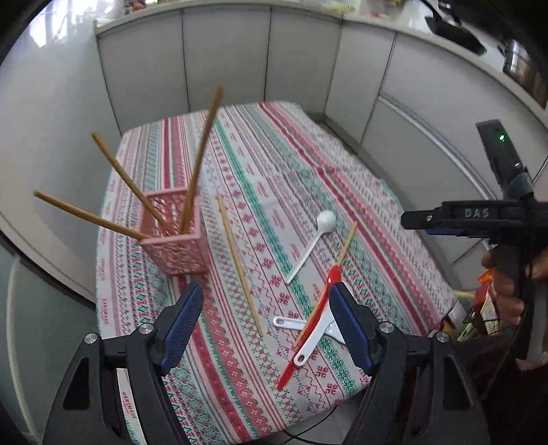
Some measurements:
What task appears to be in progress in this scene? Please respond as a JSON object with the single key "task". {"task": "sorting or collecting utensils and wooden sticks into a basket"}
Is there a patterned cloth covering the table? Yes, there is.
Distance of the white spoon located at [308, 246] from the lens (millimetres)? 328 millimeters
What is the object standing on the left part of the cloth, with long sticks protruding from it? It is a pink basket with openings in its sides.
Is the red spoon located at [308, 329] nearer than 200 millimeters to the camera or not? Reply YES or NO. NO
I need the actual distance from the white spoon located at [308, 246] to the striped patterned cloth located at [291, 154], not the on-screen one. [millimetres] 249 millimeters
